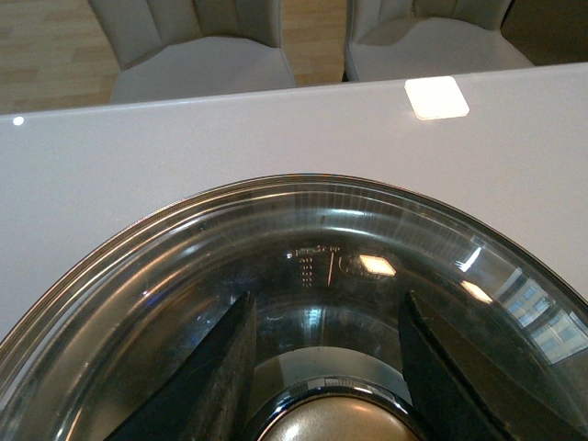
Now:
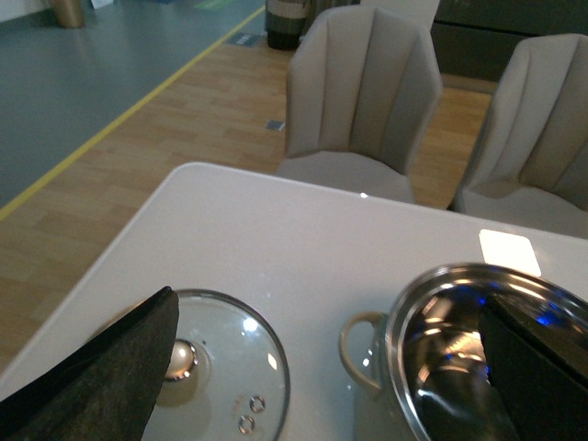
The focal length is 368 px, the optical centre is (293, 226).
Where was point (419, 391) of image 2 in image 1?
out of view
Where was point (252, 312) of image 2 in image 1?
out of view
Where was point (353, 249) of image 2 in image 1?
[147, 198]
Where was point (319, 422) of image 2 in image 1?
out of view
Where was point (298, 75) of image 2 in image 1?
out of view
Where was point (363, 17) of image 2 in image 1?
out of view
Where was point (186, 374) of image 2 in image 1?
out of view
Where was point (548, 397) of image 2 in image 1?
on the gripper
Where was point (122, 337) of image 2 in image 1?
on the gripper
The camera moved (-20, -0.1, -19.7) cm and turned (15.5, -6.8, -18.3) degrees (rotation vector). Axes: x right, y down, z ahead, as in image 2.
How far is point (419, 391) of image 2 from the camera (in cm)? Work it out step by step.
In image 1: out of view, so can't triangulate
Depth: about 36.7 cm
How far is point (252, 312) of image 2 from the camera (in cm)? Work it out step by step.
In image 1: out of view, so can't triangulate
Depth: about 45.0 cm
